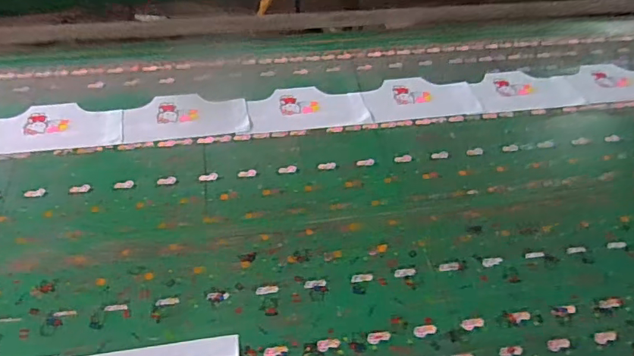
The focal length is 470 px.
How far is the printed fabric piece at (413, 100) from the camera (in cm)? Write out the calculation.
Edges: (365, 104), (473, 94)
Actual span ≈ 24.0 cm
Span in the image = √((473 − 365)² + (104 − 94)²) = 108 px
Depth = focal length × actual span ÷ span in the image = 470 × 24.0 ÷ 108 = 104.4 cm
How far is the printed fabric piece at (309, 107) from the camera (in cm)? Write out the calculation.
Edges: (248, 114), (363, 103)
Actual span ≈ 24.9 cm
Span in the image = √((363 − 248)² + (114 − 103)²) = 116 px
Depth = focal length × actual span ÷ span in the image = 470 × 24.9 ÷ 116 = 100.9 cm
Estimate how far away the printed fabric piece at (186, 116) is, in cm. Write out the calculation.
Edges: (122, 121), (247, 113)
Actual span ≈ 26.0 cm
Span in the image = √((247 − 122)² + (121 − 113)²) = 125 px
Depth = focal length × actual span ÷ span in the image = 470 × 26.0 ÷ 125 = 97.8 cm
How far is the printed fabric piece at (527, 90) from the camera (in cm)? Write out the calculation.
Edges: (474, 95), (573, 86)
Actual span ≈ 22.8 cm
Span in the image = √((573 − 474)² + (95 − 86)²) = 99 px
Depth = focal length × actual span ÷ span in the image = 470 × 22.8 ÷ 99 = 108.2 cm
